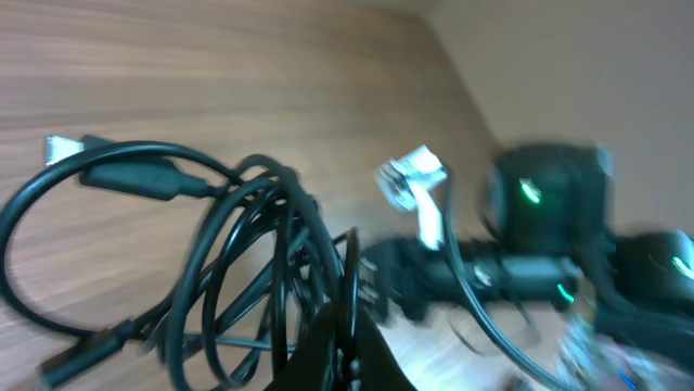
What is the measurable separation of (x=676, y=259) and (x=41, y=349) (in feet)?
1.386

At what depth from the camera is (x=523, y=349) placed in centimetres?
57.7

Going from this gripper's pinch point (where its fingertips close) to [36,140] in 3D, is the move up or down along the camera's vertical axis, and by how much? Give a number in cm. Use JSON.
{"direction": "up", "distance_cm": 8.1}

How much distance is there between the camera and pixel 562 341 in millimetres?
660

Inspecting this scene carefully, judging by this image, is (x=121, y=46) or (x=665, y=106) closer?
(x=121, y=46)

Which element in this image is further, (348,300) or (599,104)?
(599,104)

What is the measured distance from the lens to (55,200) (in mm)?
284

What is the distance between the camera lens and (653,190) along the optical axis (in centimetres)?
71.9

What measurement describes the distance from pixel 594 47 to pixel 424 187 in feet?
2.307

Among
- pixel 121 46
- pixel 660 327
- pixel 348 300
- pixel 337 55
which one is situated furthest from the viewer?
pixel 337 55

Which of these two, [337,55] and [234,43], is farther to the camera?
[337,55]

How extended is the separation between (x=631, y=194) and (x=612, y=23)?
358 mm

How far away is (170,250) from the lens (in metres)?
0.322

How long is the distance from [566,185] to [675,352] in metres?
0.111

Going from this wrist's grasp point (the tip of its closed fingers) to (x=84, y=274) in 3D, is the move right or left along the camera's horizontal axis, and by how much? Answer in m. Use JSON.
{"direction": "left", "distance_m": 0.209}

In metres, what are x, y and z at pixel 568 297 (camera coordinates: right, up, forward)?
(0.150, -0.068, 0.237)

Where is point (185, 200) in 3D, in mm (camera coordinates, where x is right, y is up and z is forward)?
(-161, -4, 347)

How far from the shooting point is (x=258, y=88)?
0.466 metres

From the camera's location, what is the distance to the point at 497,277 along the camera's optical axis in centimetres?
24.7

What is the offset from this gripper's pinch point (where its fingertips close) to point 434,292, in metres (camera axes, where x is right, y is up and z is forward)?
(0.062, -0.034, 0.154)

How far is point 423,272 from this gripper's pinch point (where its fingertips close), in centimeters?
16.5

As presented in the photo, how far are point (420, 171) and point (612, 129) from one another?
68.3cm

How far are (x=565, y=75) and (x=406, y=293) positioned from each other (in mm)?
766

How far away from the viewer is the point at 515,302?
0.250 m

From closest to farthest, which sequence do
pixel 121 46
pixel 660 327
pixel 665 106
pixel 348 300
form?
pixel 348 300, pixel 660 327, pixel 121 46, pixel 665 106

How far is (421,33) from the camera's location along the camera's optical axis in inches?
33.49

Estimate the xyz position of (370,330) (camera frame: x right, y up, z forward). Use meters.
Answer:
(0.005, -0.029, 0.075)
